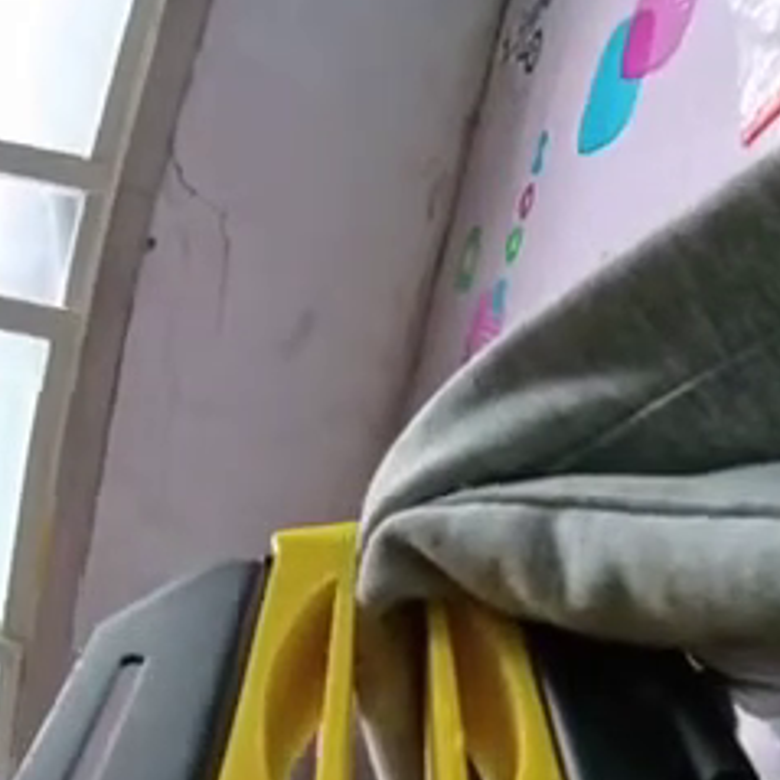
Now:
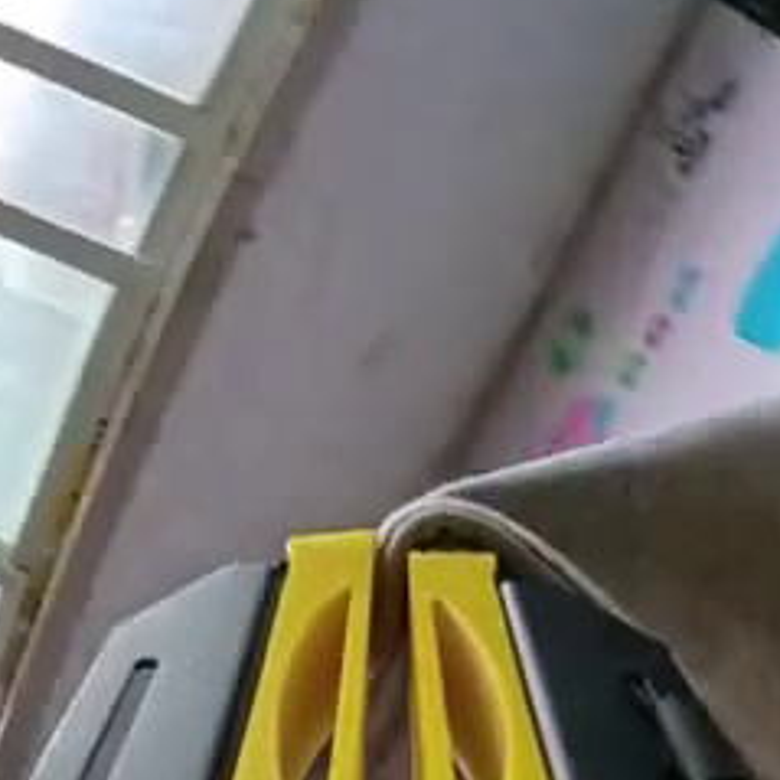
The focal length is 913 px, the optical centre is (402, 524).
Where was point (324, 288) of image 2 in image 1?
[231, 285]
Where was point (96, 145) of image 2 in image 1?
[13, 215]
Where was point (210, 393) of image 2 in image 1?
[145, 410]
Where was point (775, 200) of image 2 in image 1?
[593, 37]
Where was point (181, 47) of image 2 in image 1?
[68, 107]
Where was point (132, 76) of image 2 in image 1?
[31, 143]
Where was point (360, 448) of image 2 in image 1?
[303, 429]
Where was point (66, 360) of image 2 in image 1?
[20, 423]
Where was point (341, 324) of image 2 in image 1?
[255, 317]
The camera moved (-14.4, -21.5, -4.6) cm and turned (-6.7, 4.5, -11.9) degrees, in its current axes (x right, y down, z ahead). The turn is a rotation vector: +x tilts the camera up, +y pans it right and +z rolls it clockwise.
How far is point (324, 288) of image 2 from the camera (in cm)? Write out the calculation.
Same point in image 1: (231, 285)
Lens distortion: small
Corrected for the turn = (231, 285) rotated by (6.7, -4.5, 11.9) degrees = (215, 122)
Parallax in y = 122 - 288 = -166 px
Pixels from centre = 122 - 524 = -402 px
Depth = (focal length × move down - pixels from centre × move ahead) / parallax = (913 × (-21.5) - (-402) × (-4.6)) / (-166) = (-19629.5 - 1849.2) / (-166) = -21478.7 / (-166) = 129.4 cm
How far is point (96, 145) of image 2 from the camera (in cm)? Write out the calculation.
Same point in image 1: (13, 215)
Lens distortion: too large to triangulate
Depth by eye ≈ 131.5 cm
